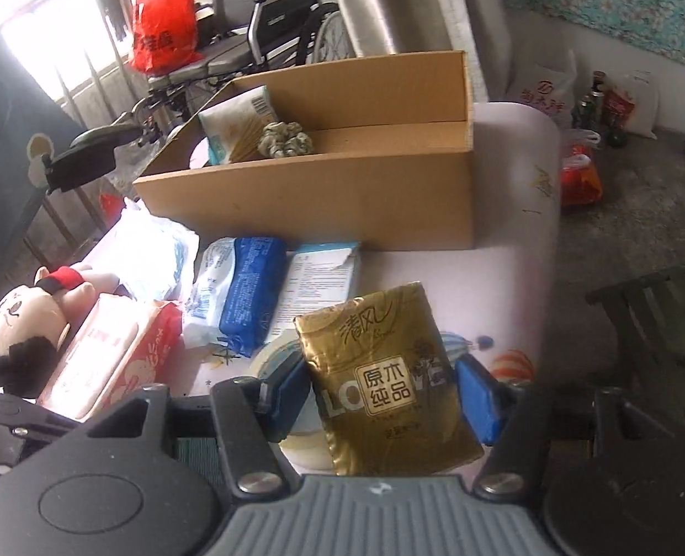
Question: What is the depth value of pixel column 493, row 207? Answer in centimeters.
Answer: 45.2 cm.

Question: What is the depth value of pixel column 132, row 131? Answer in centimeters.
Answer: 104.0 cm.

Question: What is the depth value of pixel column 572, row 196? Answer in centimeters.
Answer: 107.0 cm.

